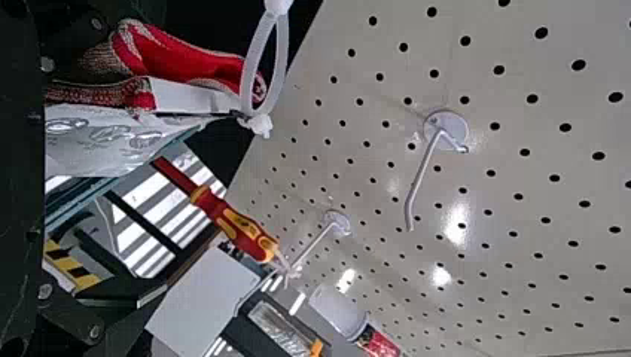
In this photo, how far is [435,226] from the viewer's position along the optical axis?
0.311m

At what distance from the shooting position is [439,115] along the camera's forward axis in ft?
0.797

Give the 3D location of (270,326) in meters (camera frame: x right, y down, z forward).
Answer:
(-0.062, 0.202, 0.433)

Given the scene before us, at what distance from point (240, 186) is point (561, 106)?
0.354 metres

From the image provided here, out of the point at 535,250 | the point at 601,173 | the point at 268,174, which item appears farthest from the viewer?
the point at 268,174

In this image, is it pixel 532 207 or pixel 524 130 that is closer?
pixel 524 130

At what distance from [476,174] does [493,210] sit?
38 millimetres

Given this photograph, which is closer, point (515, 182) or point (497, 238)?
point (515, 182)

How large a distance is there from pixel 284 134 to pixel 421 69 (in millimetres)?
156

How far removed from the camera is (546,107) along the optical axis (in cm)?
20.7

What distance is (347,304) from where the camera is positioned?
0.319 metres

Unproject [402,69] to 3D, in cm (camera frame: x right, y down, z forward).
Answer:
(6.4, -8.0, 23.8)

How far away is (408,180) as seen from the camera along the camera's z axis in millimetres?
294

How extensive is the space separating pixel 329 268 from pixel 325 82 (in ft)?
0.883

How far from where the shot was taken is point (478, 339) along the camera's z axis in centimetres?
38.1

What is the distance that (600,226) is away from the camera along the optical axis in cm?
23.5

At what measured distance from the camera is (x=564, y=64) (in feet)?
0.625
